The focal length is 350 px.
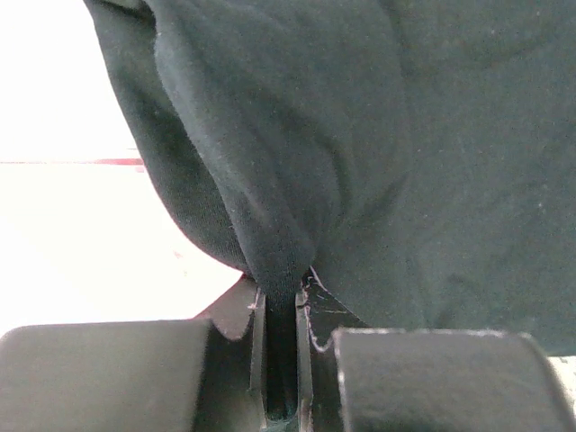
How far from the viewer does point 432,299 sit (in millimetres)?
211

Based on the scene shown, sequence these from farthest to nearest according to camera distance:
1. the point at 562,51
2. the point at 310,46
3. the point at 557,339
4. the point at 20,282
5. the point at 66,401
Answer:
1. the point at 20,282
2. the point at 557,339
3. the point at 562,51
4. the point at 310,46
5. the point at 66,401

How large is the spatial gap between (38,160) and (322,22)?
0.301m

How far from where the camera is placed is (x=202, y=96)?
0.113m

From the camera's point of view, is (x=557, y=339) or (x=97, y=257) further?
(x=97, y=257)

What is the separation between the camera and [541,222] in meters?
0.204

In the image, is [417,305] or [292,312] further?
[417,305]

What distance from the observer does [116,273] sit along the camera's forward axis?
0.359 metres

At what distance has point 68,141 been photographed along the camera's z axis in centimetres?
32.7

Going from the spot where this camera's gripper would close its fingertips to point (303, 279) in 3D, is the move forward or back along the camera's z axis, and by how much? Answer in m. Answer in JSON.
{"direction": "back", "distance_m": 0.036}

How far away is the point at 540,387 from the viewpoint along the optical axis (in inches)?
1.23

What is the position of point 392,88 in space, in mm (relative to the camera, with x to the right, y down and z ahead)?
(52, -66, 176)

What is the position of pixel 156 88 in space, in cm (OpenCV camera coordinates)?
(-4.5, -4.4, 11.7)

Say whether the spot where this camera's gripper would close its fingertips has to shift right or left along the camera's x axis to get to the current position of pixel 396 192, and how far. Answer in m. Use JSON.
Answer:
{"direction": "right", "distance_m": 0.059}

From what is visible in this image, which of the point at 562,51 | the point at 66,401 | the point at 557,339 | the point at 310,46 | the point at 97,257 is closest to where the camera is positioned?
the point at 66,401

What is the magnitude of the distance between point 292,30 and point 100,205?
0.993ft

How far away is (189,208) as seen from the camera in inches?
4.83

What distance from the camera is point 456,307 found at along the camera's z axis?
0.214 m

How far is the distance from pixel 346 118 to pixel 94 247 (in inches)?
11.71

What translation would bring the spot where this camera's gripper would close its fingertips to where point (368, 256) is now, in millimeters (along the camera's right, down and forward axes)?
(44, 0, 37)

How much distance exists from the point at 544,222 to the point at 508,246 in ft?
0.079

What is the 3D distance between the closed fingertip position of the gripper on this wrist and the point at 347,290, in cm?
4.7

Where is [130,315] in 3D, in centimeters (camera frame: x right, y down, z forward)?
(-16.3, 9.9, 35.7)

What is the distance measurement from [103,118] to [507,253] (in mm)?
335

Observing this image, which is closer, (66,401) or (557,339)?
(66,401)

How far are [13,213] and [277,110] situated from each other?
287 millimetres

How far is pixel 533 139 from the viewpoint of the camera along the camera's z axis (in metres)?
0.196
